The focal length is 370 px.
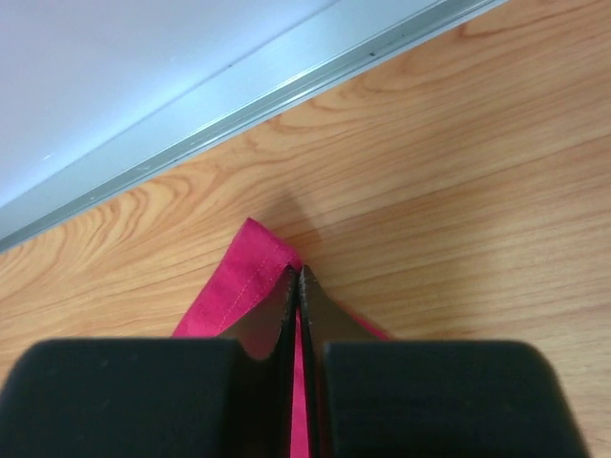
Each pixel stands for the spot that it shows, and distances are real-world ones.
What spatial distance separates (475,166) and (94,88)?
0.156 m

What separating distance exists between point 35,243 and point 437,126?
24.6cm

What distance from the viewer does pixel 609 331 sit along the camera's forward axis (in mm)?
110

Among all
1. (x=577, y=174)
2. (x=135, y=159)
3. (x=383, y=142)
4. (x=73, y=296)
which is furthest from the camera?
(x=73, y=296)

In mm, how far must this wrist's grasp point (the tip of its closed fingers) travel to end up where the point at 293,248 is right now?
12

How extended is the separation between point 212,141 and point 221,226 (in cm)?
3.9

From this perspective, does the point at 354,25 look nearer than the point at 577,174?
No

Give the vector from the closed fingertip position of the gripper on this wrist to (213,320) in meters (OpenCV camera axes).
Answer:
(-0.036, 0.019, 0.006)

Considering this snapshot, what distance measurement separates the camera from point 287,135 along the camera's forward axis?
0.485 ft

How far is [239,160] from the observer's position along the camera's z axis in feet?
0.523

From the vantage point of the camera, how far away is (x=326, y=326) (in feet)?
0.283

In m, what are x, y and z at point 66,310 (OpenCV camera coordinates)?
(-0.146, 0.052, 0.227)

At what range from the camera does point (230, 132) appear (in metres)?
0.162

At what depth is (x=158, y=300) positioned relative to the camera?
191 mm

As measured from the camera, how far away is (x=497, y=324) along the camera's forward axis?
4.85 inches

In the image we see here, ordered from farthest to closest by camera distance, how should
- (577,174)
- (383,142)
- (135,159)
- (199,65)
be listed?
(135,159)
(199,65)
(383,142)
(577,174)

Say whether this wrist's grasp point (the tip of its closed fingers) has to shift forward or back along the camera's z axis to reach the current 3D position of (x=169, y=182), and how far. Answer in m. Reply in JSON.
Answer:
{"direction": "forward", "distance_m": 0.029}

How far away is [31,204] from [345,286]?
22.4 cm

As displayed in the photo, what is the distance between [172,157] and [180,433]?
16.9 centimetres

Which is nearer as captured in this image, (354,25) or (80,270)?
(354,25)

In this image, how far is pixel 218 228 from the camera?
16.9 centimetres

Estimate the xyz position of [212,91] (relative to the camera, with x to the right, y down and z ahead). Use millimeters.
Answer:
(-41, -63, 171)

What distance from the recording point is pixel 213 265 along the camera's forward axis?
6.79 inches

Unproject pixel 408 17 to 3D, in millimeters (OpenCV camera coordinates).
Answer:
(38, -75, 131)

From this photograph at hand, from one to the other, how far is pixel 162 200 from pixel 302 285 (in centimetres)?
9.6

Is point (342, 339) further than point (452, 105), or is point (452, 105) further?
point (452, 105)

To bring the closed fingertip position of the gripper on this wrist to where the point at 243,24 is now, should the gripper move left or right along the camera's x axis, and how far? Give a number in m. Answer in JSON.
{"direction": "left", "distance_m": 0.021}
